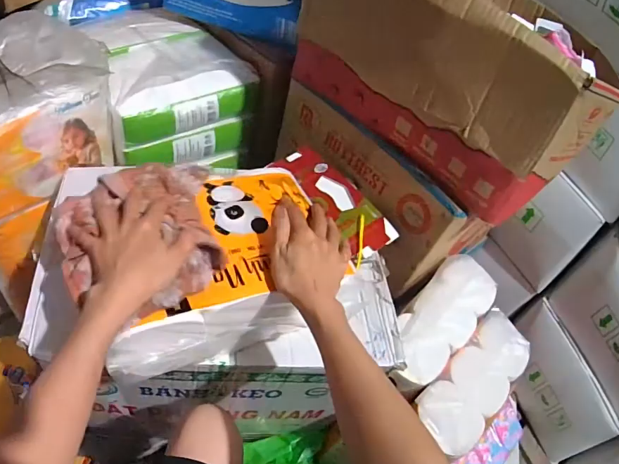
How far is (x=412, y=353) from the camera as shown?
0.617 meters

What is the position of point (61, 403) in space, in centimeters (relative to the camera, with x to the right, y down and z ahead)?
(-18.5, 12.9, 27.0)

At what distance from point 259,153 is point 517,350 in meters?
0.672

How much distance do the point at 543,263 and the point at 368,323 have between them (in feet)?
2.166

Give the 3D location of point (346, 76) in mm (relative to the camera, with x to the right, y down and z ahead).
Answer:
(69, -246, 660)

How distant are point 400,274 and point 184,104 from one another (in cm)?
48.1

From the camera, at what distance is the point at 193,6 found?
0.838 metres

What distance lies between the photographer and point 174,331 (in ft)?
1.330

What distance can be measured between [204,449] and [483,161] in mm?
520

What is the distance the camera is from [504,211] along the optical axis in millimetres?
608

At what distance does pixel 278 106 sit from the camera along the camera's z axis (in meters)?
0.876

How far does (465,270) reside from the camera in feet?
2.568

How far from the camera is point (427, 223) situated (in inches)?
26.55

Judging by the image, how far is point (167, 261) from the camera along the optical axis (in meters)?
0.385

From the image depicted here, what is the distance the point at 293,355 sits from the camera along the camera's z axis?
0.523 m

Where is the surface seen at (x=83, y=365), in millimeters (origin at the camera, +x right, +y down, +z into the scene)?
(-176, 104, 296)
